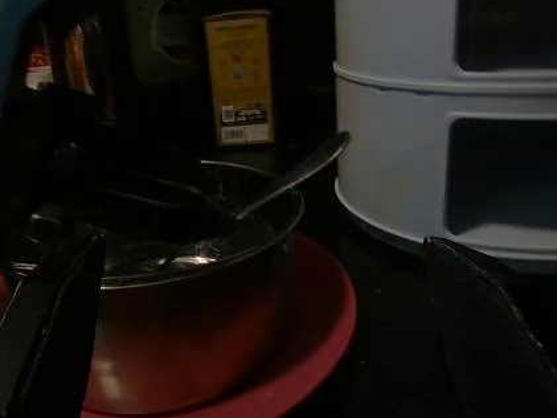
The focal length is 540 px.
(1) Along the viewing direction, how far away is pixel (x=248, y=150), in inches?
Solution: approx. 23.7 in
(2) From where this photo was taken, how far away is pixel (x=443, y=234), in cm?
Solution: approx. 34.1 cm
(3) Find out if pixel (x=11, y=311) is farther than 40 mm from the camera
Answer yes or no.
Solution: yes
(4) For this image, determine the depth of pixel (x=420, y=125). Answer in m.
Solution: approx. 0.323 m
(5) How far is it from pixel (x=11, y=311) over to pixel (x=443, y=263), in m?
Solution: approx. 0.076 m
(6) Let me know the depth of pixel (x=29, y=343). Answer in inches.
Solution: approx. 2.8 in
